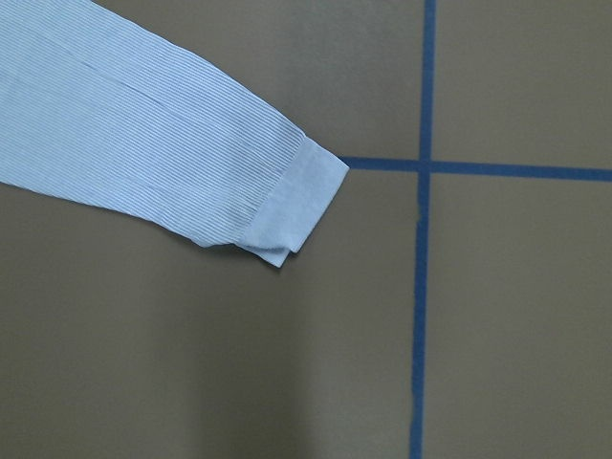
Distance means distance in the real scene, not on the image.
Input: How far is the point at x=276, y=405 away from the point at x=256, y=77? Round it. Say it as you would aloud.
Output: twenty-six centimetres
Input: What's the camera's distance to the point at x=584, y=419? Round it. Say it as you would aloud.
Output: thirty-three centimetres
Input: Has the point at x=411, y=341 got more than 10 centimetres of space between it and the camera? True or false?
Output: true
Input: camera to the point at x=510, y=162 distance pls
Round it. Say it as you would aloud.
Output: thirty-five centimetres
Input: Length of the straight line joining the point at x=510, y=162 and the point at x=581, y=183? Round it. Say it as you would aloud.
Output: six centimetres
Input: Work out how far the point at x=256, y=77 is from the camera's viewpoint. Round it. Say it as you would aloud.
Output: thirty-six centimetres
